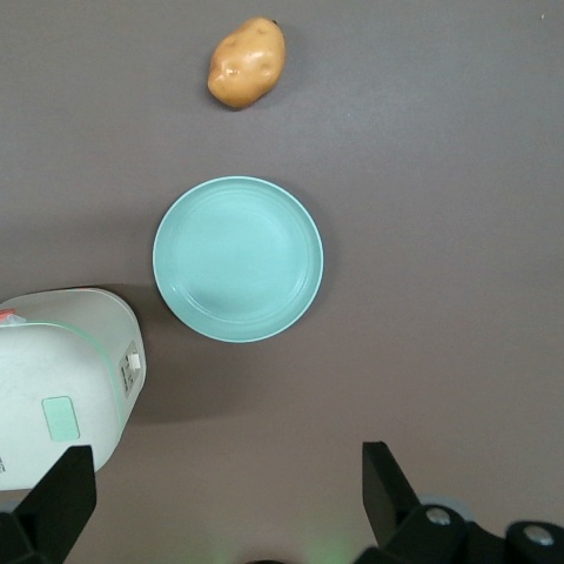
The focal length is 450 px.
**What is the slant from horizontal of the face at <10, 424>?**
2°.

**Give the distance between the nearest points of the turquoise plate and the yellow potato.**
7cm.

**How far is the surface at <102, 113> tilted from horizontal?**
0°.

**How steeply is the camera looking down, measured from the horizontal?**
74°.

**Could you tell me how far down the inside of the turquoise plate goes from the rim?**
2cm.

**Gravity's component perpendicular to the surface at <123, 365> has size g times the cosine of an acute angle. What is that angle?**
87°.

